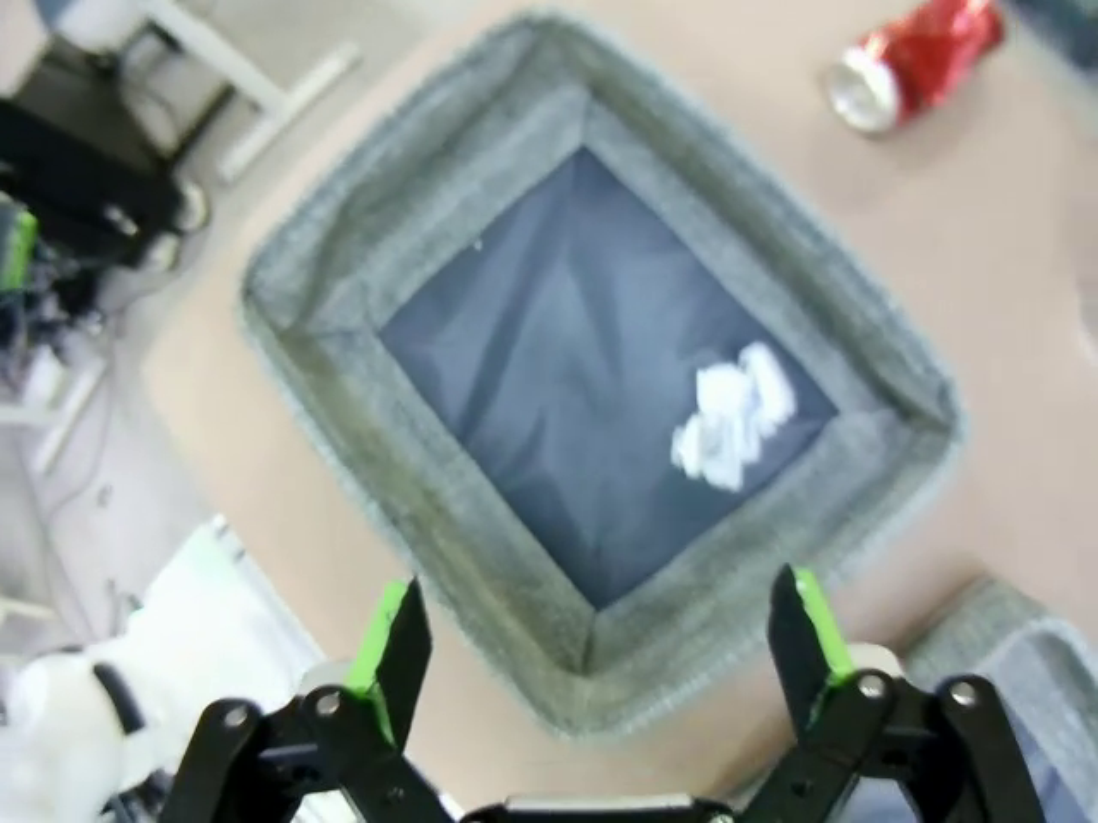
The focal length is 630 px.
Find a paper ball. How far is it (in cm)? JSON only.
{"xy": [733, 414], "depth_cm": 30.4}
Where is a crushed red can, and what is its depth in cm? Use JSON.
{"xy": [908, 62], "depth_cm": 25.8}
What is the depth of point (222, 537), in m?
0.54
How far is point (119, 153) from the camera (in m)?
1.10
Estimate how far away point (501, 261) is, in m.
0.34
